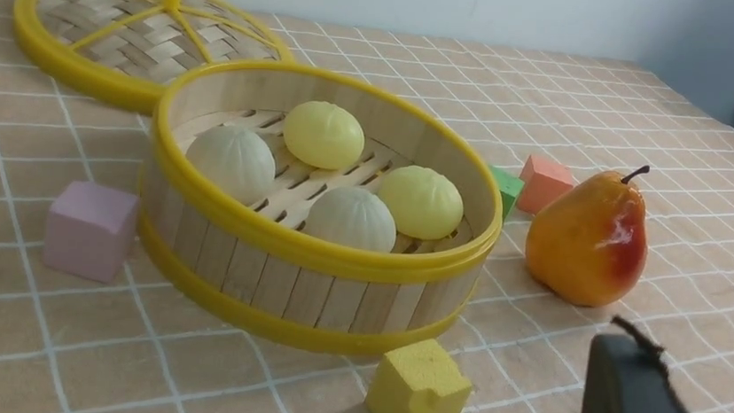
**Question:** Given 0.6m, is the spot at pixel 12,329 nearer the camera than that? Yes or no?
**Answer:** Yes.

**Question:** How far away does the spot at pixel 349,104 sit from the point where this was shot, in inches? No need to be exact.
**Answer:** 23

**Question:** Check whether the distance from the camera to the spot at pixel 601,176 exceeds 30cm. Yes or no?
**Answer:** Yes.

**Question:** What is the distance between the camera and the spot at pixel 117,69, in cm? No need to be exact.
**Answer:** 56

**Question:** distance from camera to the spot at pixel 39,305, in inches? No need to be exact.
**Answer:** 15

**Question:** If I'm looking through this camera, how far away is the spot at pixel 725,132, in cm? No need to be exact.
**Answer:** 111

